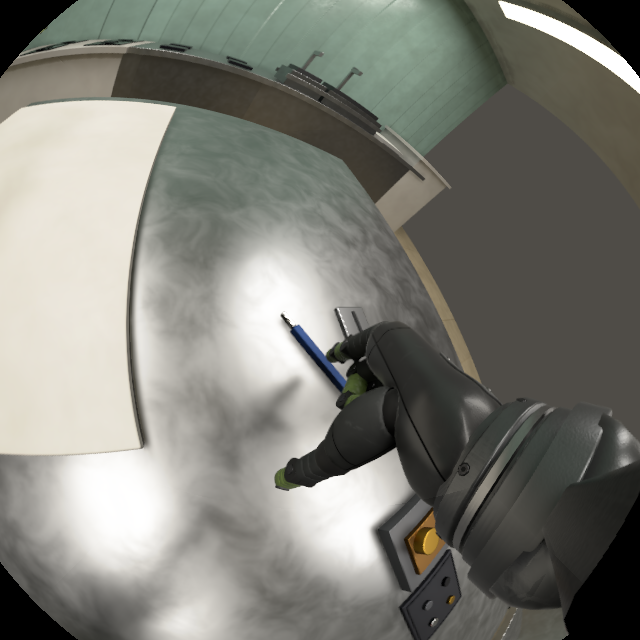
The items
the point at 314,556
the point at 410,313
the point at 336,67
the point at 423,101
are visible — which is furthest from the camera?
the point at 423,101

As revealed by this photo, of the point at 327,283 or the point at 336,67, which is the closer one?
the point at 327,283

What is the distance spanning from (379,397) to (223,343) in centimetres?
15.9

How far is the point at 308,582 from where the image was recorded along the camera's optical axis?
0.12 meters

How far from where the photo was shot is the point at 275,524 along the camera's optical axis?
0.486ft

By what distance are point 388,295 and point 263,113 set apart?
5.799 feet

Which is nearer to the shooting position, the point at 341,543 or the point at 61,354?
the point at 61,354

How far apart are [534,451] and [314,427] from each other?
204mm

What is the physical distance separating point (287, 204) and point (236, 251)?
0.17 m

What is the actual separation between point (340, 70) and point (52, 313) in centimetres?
292.4

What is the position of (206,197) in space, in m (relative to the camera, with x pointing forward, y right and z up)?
(0.276, -0.155, 0.167)

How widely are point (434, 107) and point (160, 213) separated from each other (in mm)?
3664

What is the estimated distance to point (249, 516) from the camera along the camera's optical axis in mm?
142

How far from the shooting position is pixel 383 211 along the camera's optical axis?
109.79 inches

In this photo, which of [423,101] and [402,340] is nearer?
[402,340]

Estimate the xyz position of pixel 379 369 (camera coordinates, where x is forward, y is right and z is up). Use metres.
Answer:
(0.114, 0.029, -0.024)

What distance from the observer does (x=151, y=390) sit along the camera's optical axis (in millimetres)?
150

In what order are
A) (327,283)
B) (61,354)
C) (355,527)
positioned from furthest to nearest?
(327,283) > (355,527) > (61,354)

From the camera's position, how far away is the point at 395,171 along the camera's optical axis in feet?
7.17

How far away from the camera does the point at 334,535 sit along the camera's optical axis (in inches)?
6.52

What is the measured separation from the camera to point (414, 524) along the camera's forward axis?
0.642 feet

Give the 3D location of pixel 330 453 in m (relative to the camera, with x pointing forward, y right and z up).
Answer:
(0.103, 0.005, -0.064)

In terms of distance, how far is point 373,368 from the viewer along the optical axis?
0.12 meters
